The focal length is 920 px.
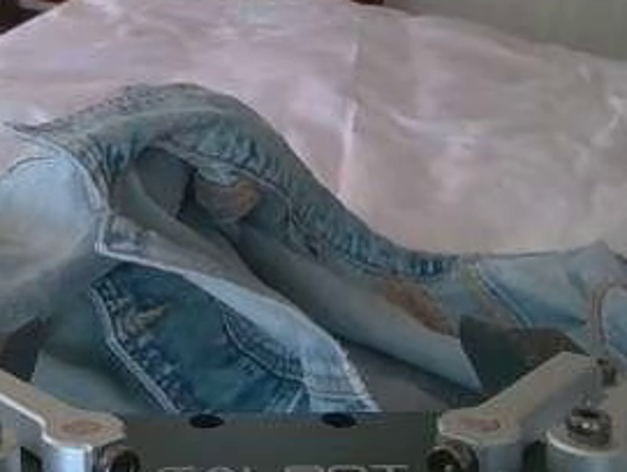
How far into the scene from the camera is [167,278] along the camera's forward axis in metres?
0.43

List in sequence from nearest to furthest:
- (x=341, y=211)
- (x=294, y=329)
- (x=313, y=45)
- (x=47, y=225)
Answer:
(x=294, y=329) → (x=47, y=225) → (x=341, y=211) → (x=313, y=45)

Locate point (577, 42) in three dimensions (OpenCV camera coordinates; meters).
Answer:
(1.042, -0.775, 3.702)

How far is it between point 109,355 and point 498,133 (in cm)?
72.9

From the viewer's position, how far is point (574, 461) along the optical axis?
141mm

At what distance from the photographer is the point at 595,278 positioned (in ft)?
1.72

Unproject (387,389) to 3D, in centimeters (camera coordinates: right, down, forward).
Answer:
(3.8, 8.0, 50.4)

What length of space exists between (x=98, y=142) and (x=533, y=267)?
0.31 metres

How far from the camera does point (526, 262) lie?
0.60 m

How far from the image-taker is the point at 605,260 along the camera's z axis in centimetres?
54.1

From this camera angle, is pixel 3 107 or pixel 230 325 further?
pixel 3 107

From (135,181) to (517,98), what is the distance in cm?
92.8

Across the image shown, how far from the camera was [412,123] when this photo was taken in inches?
40.08

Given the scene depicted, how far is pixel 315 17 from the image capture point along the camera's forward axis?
1.49 metres

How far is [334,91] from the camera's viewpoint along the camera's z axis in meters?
1.03

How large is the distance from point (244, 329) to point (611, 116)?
3.137 feet

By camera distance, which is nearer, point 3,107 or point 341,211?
point 341,211

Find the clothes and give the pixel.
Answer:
[225, 251]
